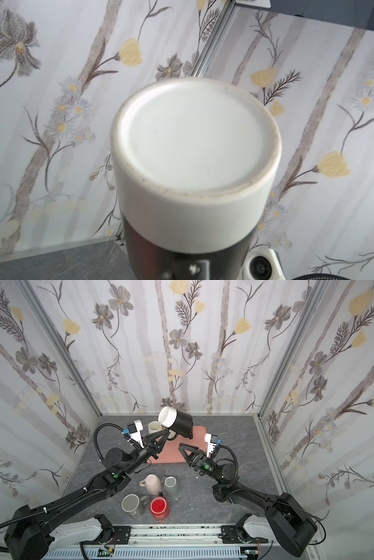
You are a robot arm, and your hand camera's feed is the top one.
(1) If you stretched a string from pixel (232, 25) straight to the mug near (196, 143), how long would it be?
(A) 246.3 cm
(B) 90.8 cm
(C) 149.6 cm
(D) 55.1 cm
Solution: (B)
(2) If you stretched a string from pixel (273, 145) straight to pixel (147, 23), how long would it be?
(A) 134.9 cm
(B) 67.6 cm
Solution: (B)
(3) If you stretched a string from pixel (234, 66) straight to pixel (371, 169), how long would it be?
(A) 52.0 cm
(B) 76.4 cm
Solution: (A)
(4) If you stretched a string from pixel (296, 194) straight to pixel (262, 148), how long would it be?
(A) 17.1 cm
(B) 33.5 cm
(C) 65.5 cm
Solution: (C)
